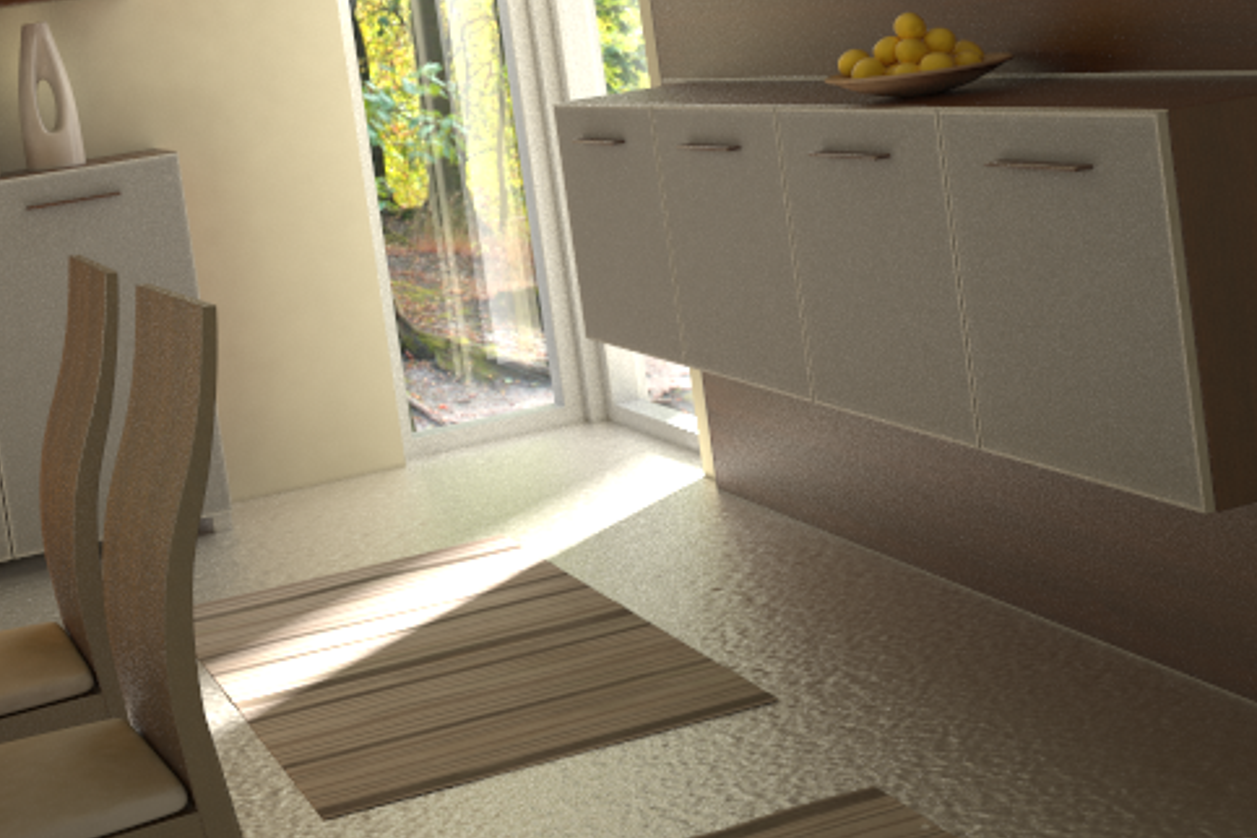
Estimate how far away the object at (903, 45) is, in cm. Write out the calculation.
Edges: (837, 70), (988, 58)
Real size ≈ 27.0 cm
Size in pixels = √((988 - 837)² + (70 - 58)²) = 151 px
Focal length ≈ 2310 px
Distance from the camera = focal length · real size / size in pixels = 2310 · 27.0 / 151 = 413.0 cm
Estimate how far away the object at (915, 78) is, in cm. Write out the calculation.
Edges: (828, 84), (1011, 58)
Real size ≈ 32.9 cm
Size in pixels = √((1011 - 828)² + (84 - 58)²) = 185 px
Distance from the camera = focal length · real size / size in pixels = 2310 · 32.9 / 185 = 410.8 cm
